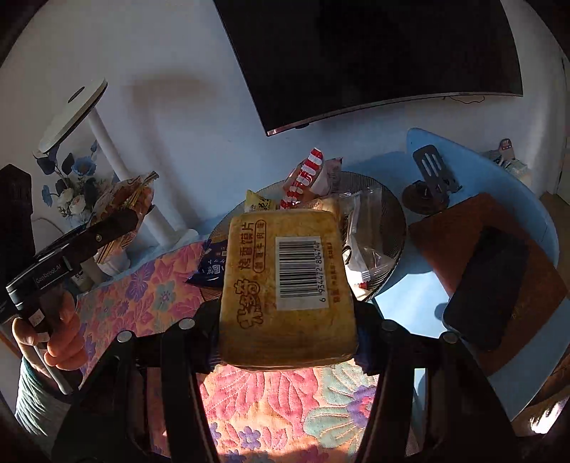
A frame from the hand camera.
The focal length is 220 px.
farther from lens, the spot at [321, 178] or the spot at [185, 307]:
the spot at [185, 307]
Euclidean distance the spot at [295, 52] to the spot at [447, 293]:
16 inches
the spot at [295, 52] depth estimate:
11 inches
